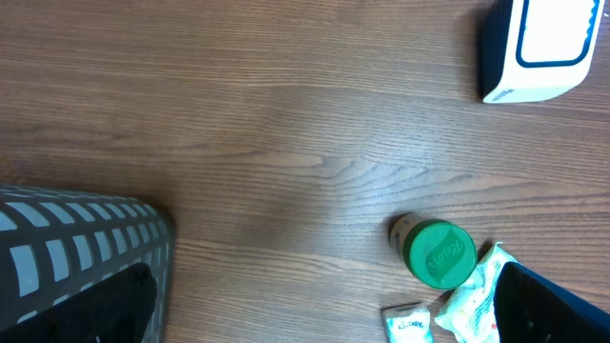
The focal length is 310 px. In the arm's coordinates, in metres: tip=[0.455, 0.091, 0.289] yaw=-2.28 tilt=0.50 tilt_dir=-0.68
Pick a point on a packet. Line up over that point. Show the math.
Packet: at (407, 317)
Spot straight below the gripper: (308, 209)
Offset right in the image ≈ 0.115 m
Offset up in the image ≈ -0.120 m
Image right, in the arm's axes = (cos(yaw), sin(yaw)) = (cos(-2.28), sin(-2.28)) = (-0.651, -0.759)
Image up, in the arm's axes = (-sin(yaw), cos(yaw)) = (0.759, -0.651)
Move = offset right × image right + offset up × image up = 0.115 × (-0.651, -0.759) + (-0.120) × (0.759, -0.651) = (-0.166, -0.009) m
New position = tip + move = (0.455, 0.091) + (-0.166, -0.009) = (0.289, 0.082) m
Distance to move = √((-0.166)² + (-0.009)²) = 0.166 m
Lined up before moving (within 0.02 m)? 0.166 ≥ 0.02, so no
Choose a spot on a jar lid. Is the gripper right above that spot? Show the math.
Jar lid: at (441, 257)
Spot straight below the gripper: (308, 209)
Offset right in the image ≈ 0.129 m
Offset up in the image ≈ -0.038 m
Image right, in the arm's axes = (cos(yaw), sin(yaw)) = (cos(-2.28), sin(-2.28)) = (-0.651, -0.759)
Image up, in the arm's axes = (-sin(yaw), cos(yaw)) = (0.759, -0.651)
Move = offset right × image right + offset up × image up = 0.129 × (-0.651, -0.759) + (-0.038) × (0.759, -0.651) = (-0.113, -0.073) m
New position = tip + move = (0.455, 0.091) + (-0.113, -0.073) = (0.342, 0.018) m
Distance to move = √((-0.113)² + (-0.073)²) = 0.135 m
Lined up (within 0.02 m)? 0.135 ≥ 0.02, so no
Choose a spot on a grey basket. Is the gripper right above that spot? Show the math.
Grey basket: at (77, 234)
Spot straight below the gripper: (308, 209)
Offset right in the image ≈ -0.150 m
Offset up in the image ≈ -0.003 m
Image right, in the arm's axes = (cos(yaw), sin(yaw)) = (cos(-2.28), sin(-2.28)) = (-0.651, -0.759)
Image up, in the arm's axes = (-sin(yaw), cos(yaw)) = (0.759, -0.651)
Move = offset right × image right + offset up × image up = -0.150 × (-0.651, -0.759) + (-0.003) × (0.759, -0.651) = (0.095, 0.116) m
New position = tip + move = (0.455, 0.091) + (0.095, 0.116) = (0.550, 0.207) m
Distance to move = √(0.095² + 0.116²) = 0.150 m
Lined up (within 0.02 m)? 0.150 ≥ 0.02, so no
